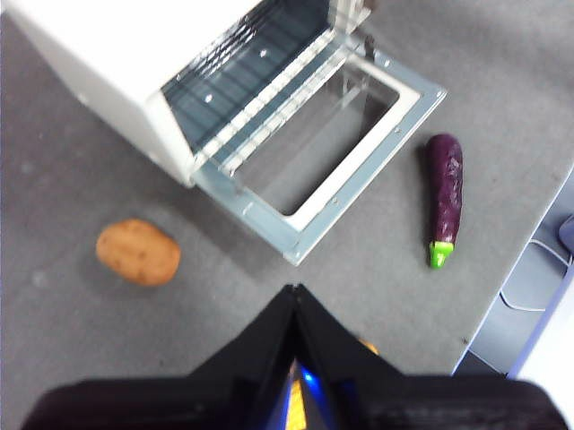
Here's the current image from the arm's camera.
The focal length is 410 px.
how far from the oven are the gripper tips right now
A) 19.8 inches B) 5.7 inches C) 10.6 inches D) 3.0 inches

C) 10.6 inches

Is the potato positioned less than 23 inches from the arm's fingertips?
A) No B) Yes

B) Yes

